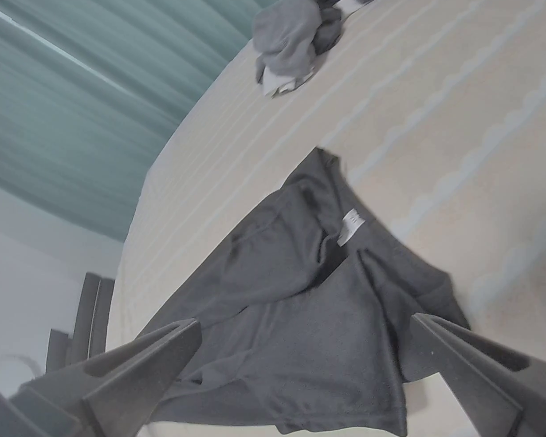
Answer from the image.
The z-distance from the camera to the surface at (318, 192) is 0.23 m.
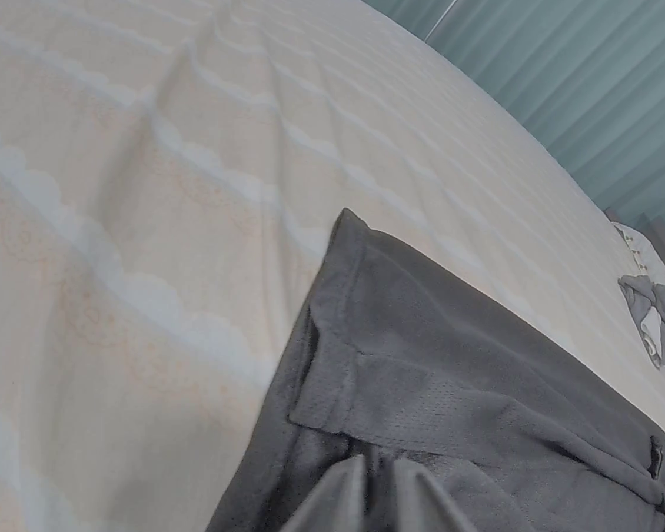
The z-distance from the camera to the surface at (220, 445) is 0.09 m.
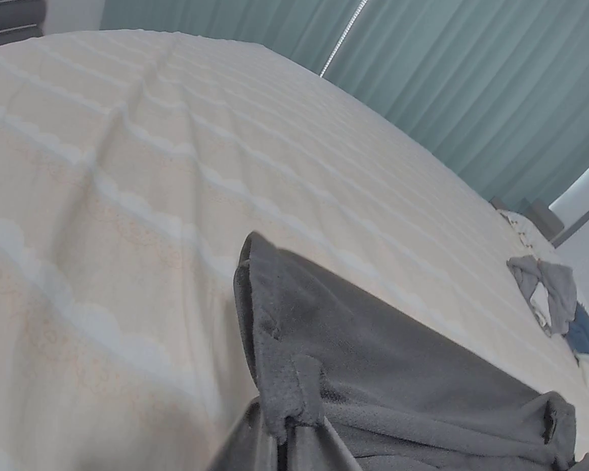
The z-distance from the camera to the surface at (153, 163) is 0.19 m.
